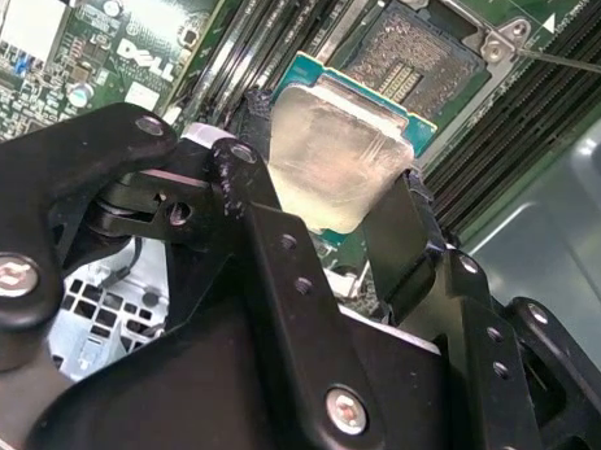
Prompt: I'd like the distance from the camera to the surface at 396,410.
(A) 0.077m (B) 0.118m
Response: (A)

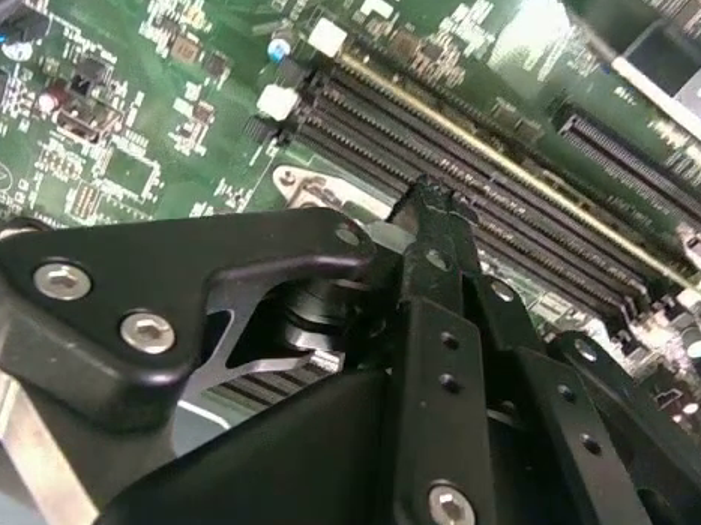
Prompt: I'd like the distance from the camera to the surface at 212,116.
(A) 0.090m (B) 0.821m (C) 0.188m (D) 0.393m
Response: (C)

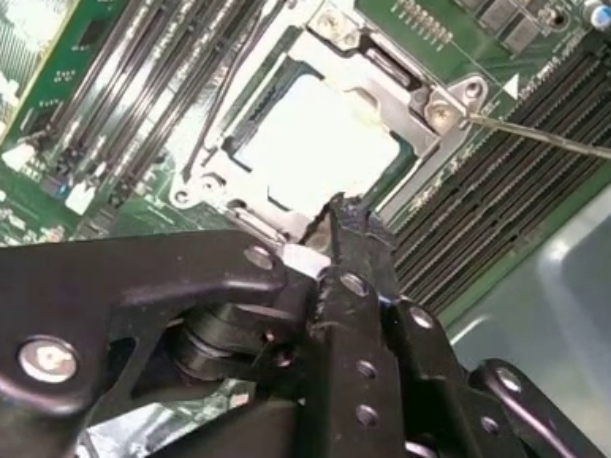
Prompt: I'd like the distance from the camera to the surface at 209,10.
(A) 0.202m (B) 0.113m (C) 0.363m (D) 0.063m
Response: (A)

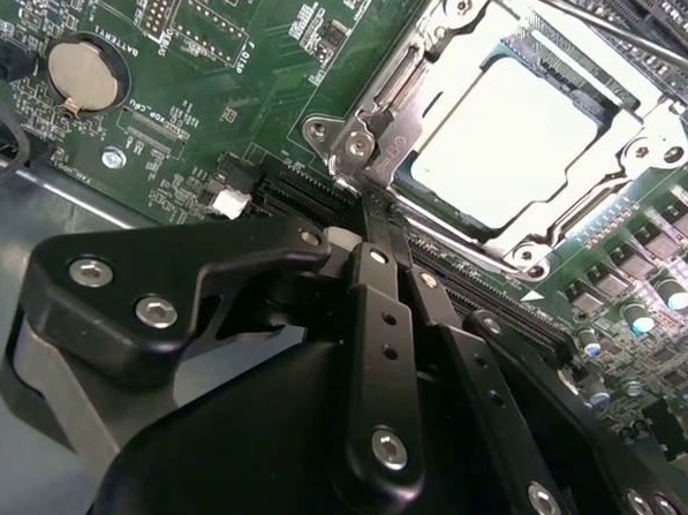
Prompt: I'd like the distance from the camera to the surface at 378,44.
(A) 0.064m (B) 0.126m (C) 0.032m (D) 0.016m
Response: (B)

